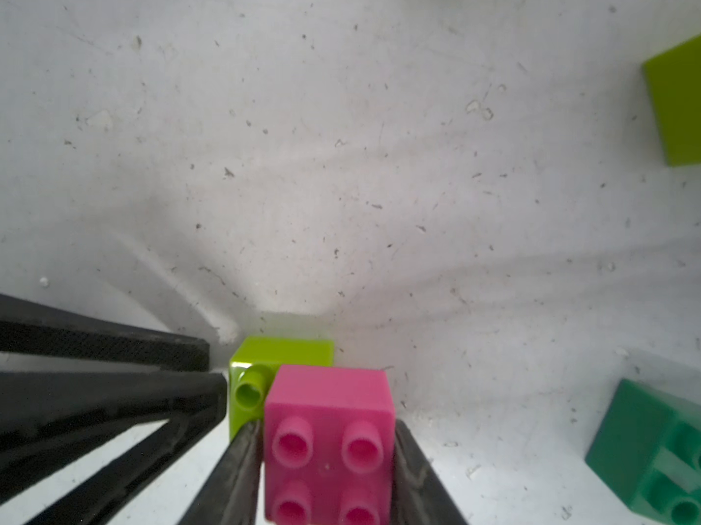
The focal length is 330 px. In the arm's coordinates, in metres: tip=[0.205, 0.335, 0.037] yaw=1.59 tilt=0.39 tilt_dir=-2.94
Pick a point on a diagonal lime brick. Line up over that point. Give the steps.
Diagonal lime brick: pixel (260, 355)
Going straight down, the gripper lands at: (329, 437)
Error right in the image ≈ -0.022 m
Error up in the image ≈ 0.020 m
Image right, in the arm's axes = (cos(yaw), sin(yaw)) = (cos(1.59), sin(1.59)) = (-0.019, 1.000)
Image up, in the arm's axes = (-sin(yaw), cos(yaw)) = (-1.000, -0.019)
Move = error right × image right + error up × image up = -0.022 × (-0.019, 1.000) + 0.020 × (-1.000, -0.019) = (-0.020, -0.022) m
Target = tip + move = (0.205, 0.335) + (-0.020, -0.022) = (0.185, 0.313) m
Length of the move = √((-0.020)² + (-0.022)²) = 0.030 m
Lined up already (within 0.02 m)? 0.030 ≥ 0.02, so no
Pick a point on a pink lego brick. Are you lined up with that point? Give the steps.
Pink lego brick: pixel (329, 408)
Going straight down, the gripper lands at: (329, 437)
Error right in the image ≈ 0.001 m
Error up in the image ≈ 0.017 m
Image right, in the arm's axes = (cos(yaw), sin(yaw)) = (cos(1.59), sin(1.59)) = (-0.019, 1.000)
Image up, in the arm's axes = (-sin(yaw), cos(yaw)) = (-1.000, -0.019)
Move = error right × image right + error up × image up = 0.001 × (-0.019, 1.000) + 0.017 × (-1.000, -0.019) = (-0.017, 0.001) m
Target = tip + move = (0.205, 0.335) + (-0.017, 0.001) = (0.188, 0.336) m
Length of the move = √((-0.017)² + 0.001²) = 0.017 m
Lined up (within 0.02 m)? 0.017 < 0.02, so yes
